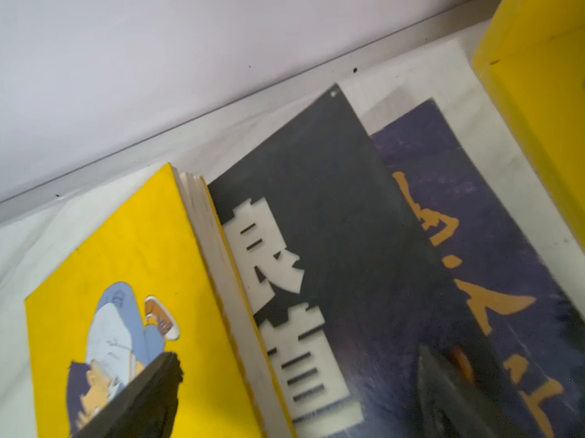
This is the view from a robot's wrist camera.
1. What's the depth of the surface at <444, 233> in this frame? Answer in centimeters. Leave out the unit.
12.8
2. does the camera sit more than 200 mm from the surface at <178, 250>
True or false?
False.
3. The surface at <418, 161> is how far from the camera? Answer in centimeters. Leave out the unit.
13.5
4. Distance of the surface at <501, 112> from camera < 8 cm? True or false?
False.
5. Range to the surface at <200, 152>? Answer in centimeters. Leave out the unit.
18.7
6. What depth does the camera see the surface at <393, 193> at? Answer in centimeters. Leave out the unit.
10.2
